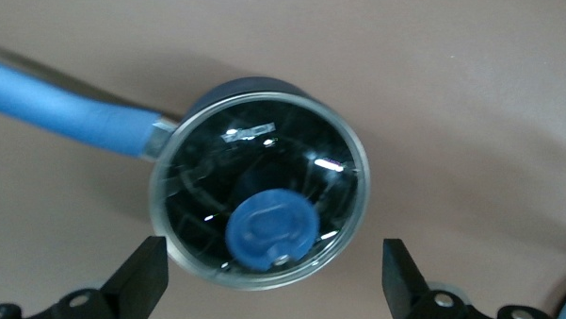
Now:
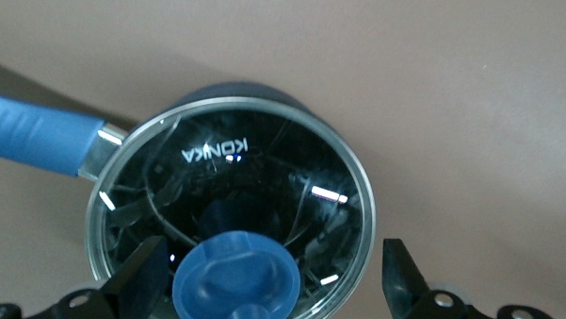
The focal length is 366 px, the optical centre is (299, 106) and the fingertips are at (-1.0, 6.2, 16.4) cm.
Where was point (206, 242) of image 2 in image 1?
[249, 198]
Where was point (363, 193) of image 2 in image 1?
[358, 161]
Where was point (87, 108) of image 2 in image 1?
[128, 101]
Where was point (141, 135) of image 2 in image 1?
[190, 124]
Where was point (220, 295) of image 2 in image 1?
[260, 237]
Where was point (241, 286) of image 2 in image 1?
[275, 229]
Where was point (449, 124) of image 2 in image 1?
[425, 103]
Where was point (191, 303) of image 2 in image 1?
[239, 242]
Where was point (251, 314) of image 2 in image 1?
[283, 249]
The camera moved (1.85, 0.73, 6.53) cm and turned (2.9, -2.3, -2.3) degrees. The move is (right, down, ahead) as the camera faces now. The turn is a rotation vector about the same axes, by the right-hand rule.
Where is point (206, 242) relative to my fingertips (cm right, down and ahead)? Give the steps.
In image 1: (249, 198)
Lens distortion: small
Without the rotation = (249, 198) rotated by (-2.9, 2.3, 2.3) degrees = (259, 216)
Parallax in x = 259 − 206 = 53 px
Pixels from centre = 259 − 299 = -40 px
Depth = (focal length × move right − pixels from centre × move ahead) / parallax = (366 × 1.85 − (-40) × 6.53) / 53 = (677.1 − (-261.2)) / 53 = 938.3 / 53 = 17.7 cm
Right of the camera = (x − centre x) × depth / focal length = (206 − 299) × 17.7 / 366 = -4.5 cm
Down from the camera = (y − centre y) × depth / focal length = (242 − 106) × 17.7 / 366 = 6.6 cm
Offset = (right, down, depth) − fingertips = (-4.5, 6.6, 17.7) − (-1.0, 6.2, 16.4) = (-3.5, 0.4, 1.3) cm
Between the fingers? maybe
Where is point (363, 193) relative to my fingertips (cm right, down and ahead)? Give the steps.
In image 1: (358, 161)
Lens distortion: small
Without the rotation = (358, 161) rotated by (-2.9, 2.3, 2.3) degrees = (371, 183)
Parallax in y = 183 − 193 = -10 px
Pixels from centre = 183 − 106 = 77 px
Depth = (focal length × move down − pixels from centre × move ahead) / parallax = (366 × 0.73 − 77 × 6.53) / (-10) = (267.18 − 502.81) / (-10) = -235.63 / (-10) = 23.6 cm
Right of the camera = (x − centre x) × depth / focal length = (363 − 299) × 23.6 / 366 = 4.1 cm
Down from the camera = (y − centre y) × depth / focal length = (193 − 106) × 23.6 / 366 = 5.6 cm
Offset = (right, down, depth) − fingertips = (4.1, 5.6, 23.6) − (-1.0, 6.2, 16.4) = (5.1, -0.6, 7.2) cm
Between the fingers? no
